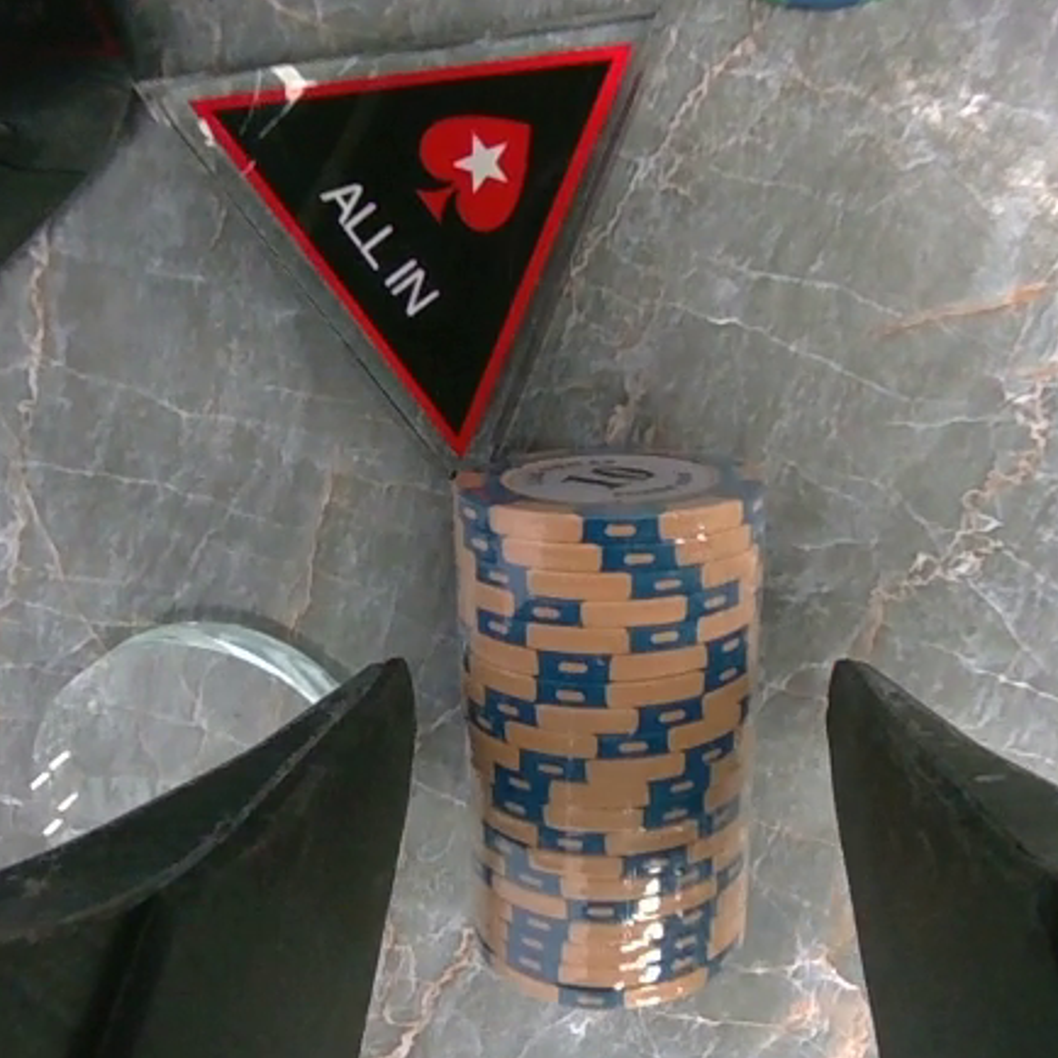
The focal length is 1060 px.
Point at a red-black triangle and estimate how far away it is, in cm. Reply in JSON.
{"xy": [413, 242], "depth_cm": 14.1}
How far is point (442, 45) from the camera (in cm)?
13.7
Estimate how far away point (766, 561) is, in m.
0.158
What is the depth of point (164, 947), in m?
0.070
